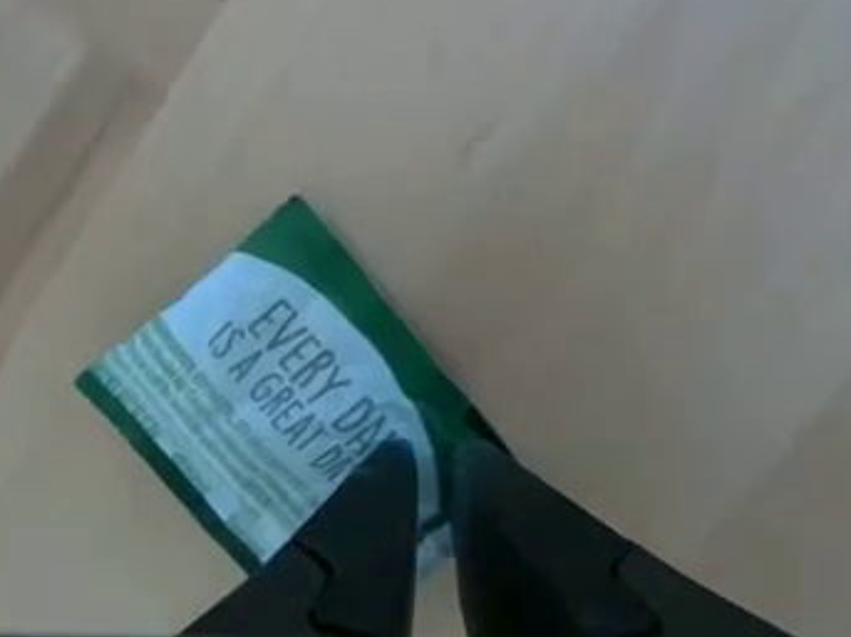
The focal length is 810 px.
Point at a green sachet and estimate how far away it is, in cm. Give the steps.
Position in the image: (274, 375)
Opposite edges: (198, 519), (415, 338)
Span in the image = sqrt((415 - 198)**2 + (519 - 338)**2) = 283 px
True span ~ 3.7 cm
Depth = focal length * true span / span in the image = 810 * 3.7 / 283 = 10.6 cm
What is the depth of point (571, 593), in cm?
6.5
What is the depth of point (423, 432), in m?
0.101
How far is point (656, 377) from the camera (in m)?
0.097
